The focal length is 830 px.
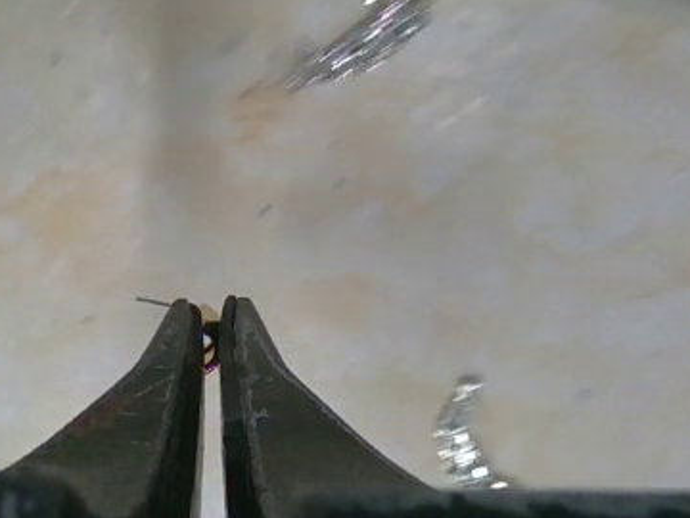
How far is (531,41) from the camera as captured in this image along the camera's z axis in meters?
0.16

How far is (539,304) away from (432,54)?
0.07m

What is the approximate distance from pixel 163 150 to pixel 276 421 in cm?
9.1

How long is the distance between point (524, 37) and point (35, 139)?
0.327ft

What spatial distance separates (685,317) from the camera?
20.0 centimetres

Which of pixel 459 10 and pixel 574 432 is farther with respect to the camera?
pixel 574 432

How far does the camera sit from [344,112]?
167 mm

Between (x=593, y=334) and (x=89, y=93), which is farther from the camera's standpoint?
(x=593, y=334)

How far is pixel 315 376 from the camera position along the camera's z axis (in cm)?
19.9

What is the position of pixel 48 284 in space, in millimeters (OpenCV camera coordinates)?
(-66, 6, 180)

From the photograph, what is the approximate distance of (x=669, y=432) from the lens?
21.7cm

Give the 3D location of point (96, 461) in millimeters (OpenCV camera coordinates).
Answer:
(-23, 19, 77)

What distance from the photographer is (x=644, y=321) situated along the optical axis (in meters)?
0.20

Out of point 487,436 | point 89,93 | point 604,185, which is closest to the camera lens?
point 89,93

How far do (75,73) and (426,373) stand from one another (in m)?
0.10

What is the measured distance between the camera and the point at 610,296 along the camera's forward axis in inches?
7.70

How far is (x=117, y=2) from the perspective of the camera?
151mm

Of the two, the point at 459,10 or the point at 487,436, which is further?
the point at 487,436

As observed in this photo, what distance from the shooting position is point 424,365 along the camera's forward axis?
0.20 m

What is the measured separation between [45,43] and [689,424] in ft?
0.57

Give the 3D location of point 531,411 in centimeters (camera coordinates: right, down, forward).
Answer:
(4.4, 3.6, 21.0)

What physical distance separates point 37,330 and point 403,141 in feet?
0.31

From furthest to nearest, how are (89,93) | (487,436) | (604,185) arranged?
1. (487,436)
2. (604,185)
3. (89,93)
